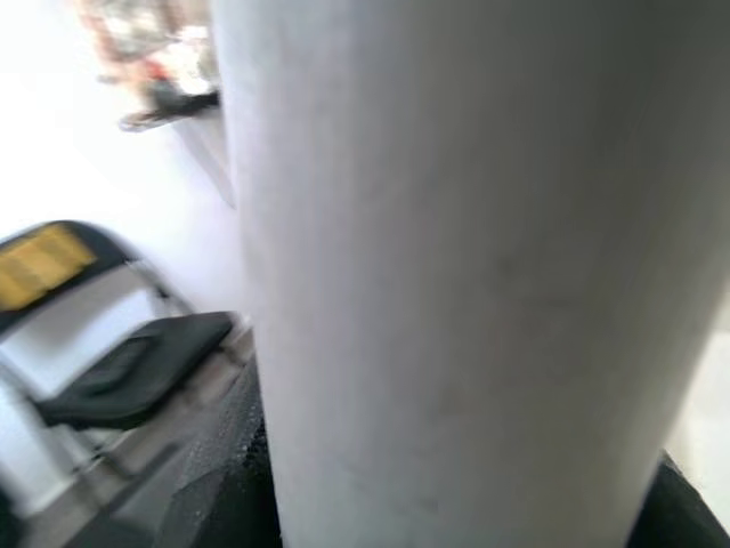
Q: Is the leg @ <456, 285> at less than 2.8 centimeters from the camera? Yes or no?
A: no
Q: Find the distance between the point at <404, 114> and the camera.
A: Roughly 4.1 centimeters from the viewpoint.
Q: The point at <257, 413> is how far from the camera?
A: I'd say 6.7 centimeters.
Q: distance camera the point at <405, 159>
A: That's 4.2 centimeters.
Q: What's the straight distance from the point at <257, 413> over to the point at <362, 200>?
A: I'd say 3.8 centimeters.
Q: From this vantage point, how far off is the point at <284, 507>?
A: That's 6.2 centimeters.
